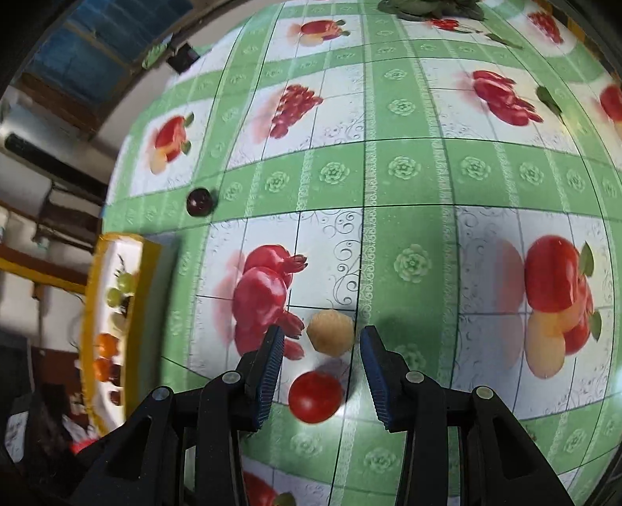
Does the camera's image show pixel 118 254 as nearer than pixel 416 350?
No

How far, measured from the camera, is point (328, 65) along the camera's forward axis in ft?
0.753

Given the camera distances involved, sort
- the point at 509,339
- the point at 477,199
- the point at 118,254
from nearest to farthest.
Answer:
the point at 509,339 < the point at 477,199 < the point at 118,254

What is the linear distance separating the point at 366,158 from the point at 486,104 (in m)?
0.129

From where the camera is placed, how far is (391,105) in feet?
0.575

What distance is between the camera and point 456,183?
13.8 centimetres

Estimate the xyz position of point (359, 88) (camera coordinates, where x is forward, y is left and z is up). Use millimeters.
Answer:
(196, -45, 162)

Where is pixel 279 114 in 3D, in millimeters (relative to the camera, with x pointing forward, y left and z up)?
(227, 34, 147)

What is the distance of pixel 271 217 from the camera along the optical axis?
7.36 inches

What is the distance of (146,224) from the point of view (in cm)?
27.4

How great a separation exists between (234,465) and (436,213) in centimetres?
15.9

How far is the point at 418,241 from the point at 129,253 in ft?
1.113

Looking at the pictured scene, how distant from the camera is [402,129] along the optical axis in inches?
6.47

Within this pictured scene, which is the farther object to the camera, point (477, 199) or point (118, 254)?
point (118, 254)

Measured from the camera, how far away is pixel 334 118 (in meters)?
0.194

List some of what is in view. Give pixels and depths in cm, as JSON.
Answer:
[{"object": "red tomato", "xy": [315, 397], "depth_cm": 11.1}, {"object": "tablecloth", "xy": [412, 186], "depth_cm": 14.9}]

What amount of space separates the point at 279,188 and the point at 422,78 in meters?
0.178

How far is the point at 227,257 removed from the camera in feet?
0.638
